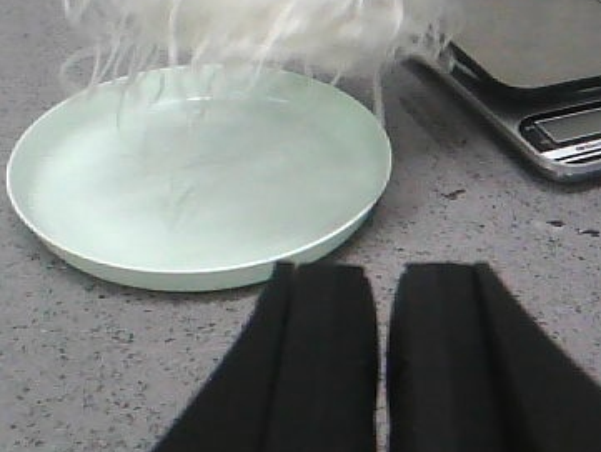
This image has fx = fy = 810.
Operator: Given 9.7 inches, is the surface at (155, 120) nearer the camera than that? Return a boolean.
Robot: false
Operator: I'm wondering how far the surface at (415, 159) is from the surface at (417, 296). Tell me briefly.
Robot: Close to 13.3 inches.
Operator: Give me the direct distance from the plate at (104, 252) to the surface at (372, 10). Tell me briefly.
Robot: It's about 6.3 inches.
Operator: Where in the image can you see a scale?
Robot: (586, 74)
